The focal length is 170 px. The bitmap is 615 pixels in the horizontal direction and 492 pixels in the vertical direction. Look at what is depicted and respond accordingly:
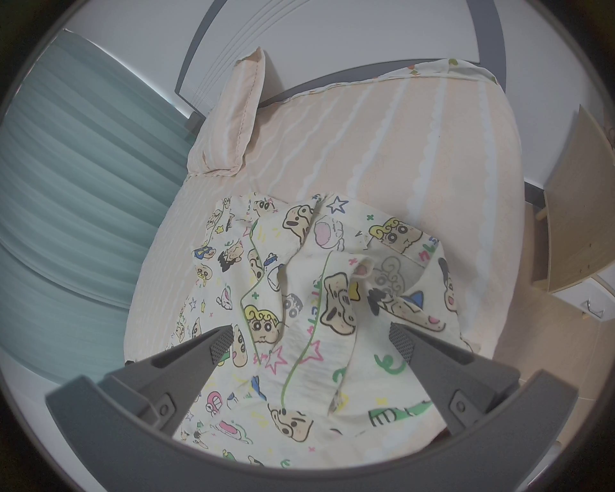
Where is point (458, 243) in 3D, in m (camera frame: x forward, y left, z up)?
(0.117, -0.137, 0.003)

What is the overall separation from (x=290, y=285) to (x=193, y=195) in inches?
25.45

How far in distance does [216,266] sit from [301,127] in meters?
0.343

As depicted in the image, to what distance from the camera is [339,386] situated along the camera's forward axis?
10.0cm

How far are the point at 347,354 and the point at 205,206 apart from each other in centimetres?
50.3

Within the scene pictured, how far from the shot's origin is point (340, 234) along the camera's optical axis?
0.582 feet

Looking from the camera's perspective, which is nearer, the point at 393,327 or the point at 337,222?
the point at 393,327

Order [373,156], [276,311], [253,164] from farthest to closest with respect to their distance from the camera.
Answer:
[253,164], [373,156], [276,311]

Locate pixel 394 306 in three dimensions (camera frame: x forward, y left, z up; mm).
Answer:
(98, -58, -40)

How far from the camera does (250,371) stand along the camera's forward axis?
0.513 feet

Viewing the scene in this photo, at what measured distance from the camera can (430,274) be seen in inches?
4.14

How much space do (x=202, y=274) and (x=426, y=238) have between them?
13.61 inches

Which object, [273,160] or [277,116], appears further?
[277,116]

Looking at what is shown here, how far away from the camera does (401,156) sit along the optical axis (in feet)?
0.580

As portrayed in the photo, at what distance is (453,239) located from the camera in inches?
4.73

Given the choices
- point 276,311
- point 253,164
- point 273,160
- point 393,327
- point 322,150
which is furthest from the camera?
point 253,164

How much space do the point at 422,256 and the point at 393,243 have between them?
0.098 feet

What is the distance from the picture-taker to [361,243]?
0.528 feet

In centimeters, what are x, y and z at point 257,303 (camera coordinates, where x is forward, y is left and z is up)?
(18.0, 5.7, -6.5)

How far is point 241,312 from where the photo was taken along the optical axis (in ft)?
0.616

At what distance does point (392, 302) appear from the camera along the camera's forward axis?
0.334ft

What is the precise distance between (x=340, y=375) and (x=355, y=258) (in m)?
0.093

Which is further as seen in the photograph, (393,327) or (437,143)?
(437,143)
